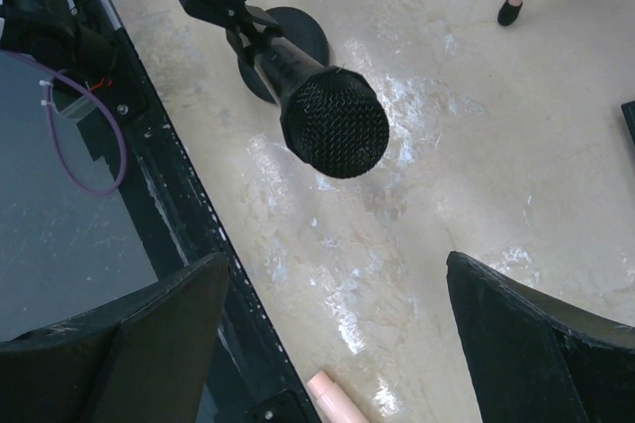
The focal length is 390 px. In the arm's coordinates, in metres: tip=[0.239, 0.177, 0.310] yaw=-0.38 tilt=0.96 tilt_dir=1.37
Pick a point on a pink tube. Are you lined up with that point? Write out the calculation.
Pink tube: pixel (335, 404)
Going straight down, the gripper lands at: (402, 268)
Offset right in the image ≈ -0.073 m
Offset up in the image ≈ -0.146 m
Image right, in the arm's axes = (cos(yaw), sin(yaw)) = (cos(-0.38), sin(-0.38)) = (0.929, -0.371)
Image up, in the arm's axes = (-sin(yaw), cos(yaw)) = (0.371, 0.929)
Move = offset right * image right + offset up * image up = -0.073 * (0.929, -0.371) + (-0.146) * (0.371, 0.929) = (-0.122, -0.109) m
New position = tip + move = (0.239, 0.177) + (-0.122, -0.109) = (0.117, 0.068) m
Length of the move = sqrt((-0.122)^2 + (-0.109)^2) = 0.164 m
Lined up (within 0.02 m)? 0.164 >= 0.02, so no
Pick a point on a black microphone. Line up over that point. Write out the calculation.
Black microphone: pixel (335, 128)
Going straight down, the gripper lands at: (402, 268)
Offset right in the image ≈ -0.002 m
Offset up in the image ≈ 0.065 m
Image right, in the arm's axes = (cos(yaw), sin(yaw)) = (cos(-0.38), sin(-0.38)) = (0.929, -0.371)
Image up, in the arm's axes = (-sin(yaw), cos(yaw)) = (0.371, 0.929)
Move = offset right * image right + offset up * image up = -0.002 * (0.929, -0.371) + 0.065 * (0.371, 0.929) = (0.022, 0.061) m
New position = tip + move = (0.239, 0.177) + (0.022, 0.061) = (0.261, 0.238) m
Length of the move = sqrt(0.022^2 + 0.061^2) = 0.065 m
Lined up before the move (within 0.02 m)? 0.065 >= 0.02, so no
